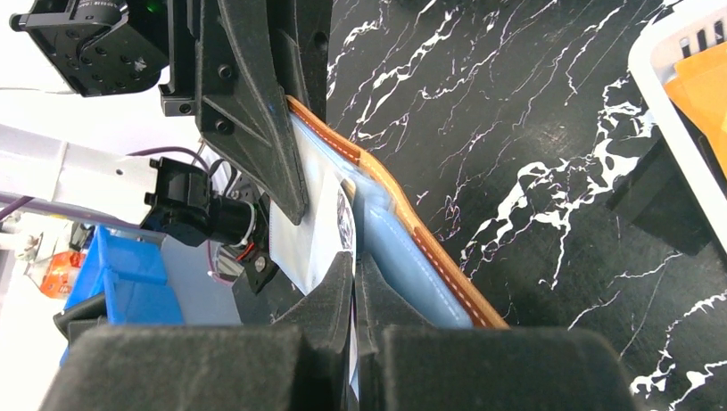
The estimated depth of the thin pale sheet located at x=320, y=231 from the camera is seventeen centimetres.
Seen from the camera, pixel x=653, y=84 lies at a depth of twenty-one centimetres.
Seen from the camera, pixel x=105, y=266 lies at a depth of sixty-three centimetres.
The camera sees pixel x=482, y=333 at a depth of three centimetres.
